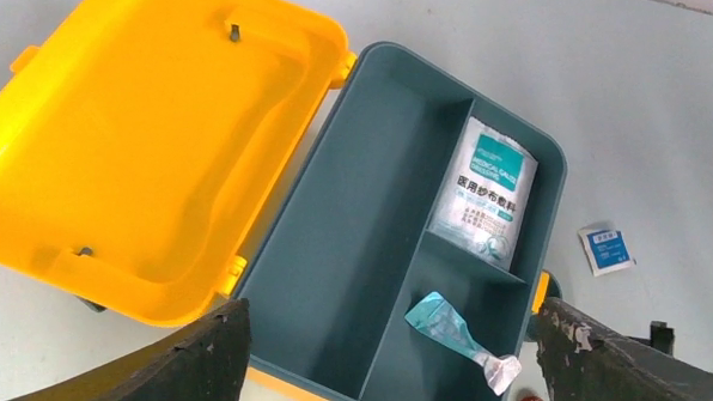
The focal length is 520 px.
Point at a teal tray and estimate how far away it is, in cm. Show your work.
Position in the image: (365, 269)
Endpoints: (291, 188), (527, 314)
Size in pixels = sqrt((527 - 291)^2 + (314 - 188)^2) = 268 px
True size ≈ 15.5 cm
Depth = focal length * true size / size in pixels = 520 * 15.5 / 268 = 30.1 cm
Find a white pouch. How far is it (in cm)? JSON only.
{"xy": [488, 192], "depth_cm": 33.7}
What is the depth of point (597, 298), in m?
0.487
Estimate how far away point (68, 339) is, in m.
0.323
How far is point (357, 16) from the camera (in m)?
0.482
